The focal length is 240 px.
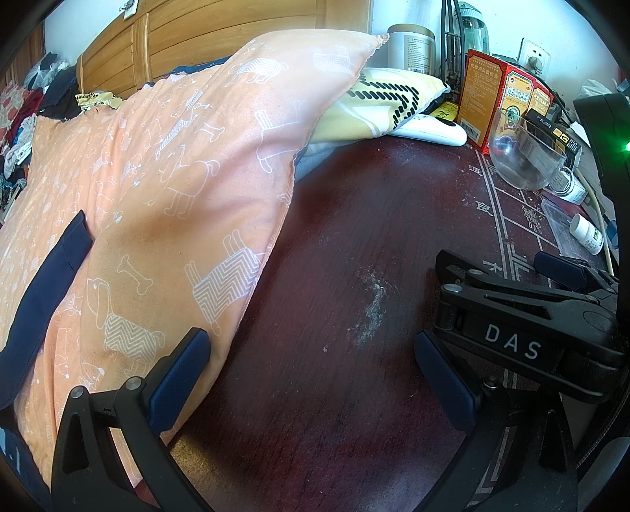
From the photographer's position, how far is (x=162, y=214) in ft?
0.418

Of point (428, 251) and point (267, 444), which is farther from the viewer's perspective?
point (428, 251)

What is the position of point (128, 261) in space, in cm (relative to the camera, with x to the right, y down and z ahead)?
(-11.8, 0.0, 12.3)

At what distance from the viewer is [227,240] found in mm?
123

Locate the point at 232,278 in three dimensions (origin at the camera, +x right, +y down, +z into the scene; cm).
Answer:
(-4.1, 0.8, 11.8)

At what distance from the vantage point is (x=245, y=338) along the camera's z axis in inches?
4.79

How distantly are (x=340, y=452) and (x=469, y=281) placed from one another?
3.99 inches

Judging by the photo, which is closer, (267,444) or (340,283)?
(267,444)

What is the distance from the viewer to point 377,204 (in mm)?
180

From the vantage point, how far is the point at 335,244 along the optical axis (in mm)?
157

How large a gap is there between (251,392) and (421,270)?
0.403 feet

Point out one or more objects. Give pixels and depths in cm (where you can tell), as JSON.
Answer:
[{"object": "tabletop", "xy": [335, 275], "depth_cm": 14.4}, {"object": "orange pillow", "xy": [177, 177], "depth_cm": 13.3}, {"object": "navy cloth strip", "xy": [43, 284]}]

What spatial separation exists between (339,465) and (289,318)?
0.271ft

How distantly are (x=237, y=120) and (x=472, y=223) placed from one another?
7.65 inches

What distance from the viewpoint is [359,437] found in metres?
0.091

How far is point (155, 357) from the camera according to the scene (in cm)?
10.1

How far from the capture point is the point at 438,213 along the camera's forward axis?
0.175 metres
